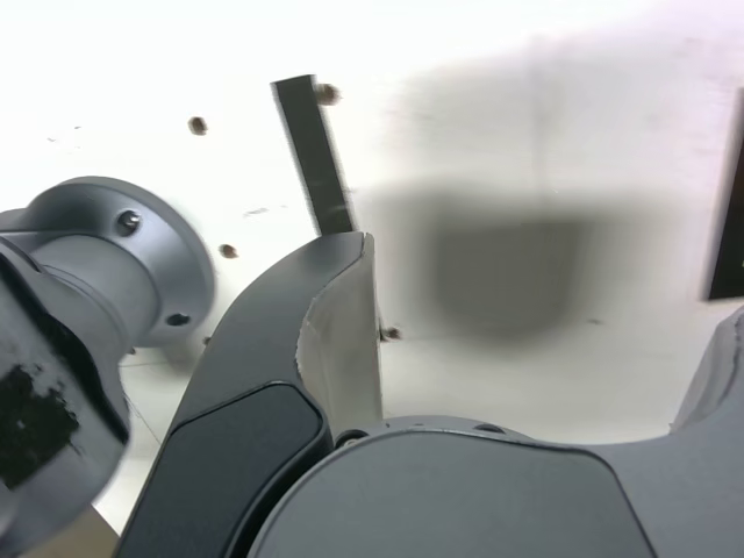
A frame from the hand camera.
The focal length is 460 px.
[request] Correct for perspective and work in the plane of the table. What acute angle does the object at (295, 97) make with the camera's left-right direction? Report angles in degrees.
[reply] ~77 deg
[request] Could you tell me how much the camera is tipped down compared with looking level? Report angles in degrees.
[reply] ~57 deg
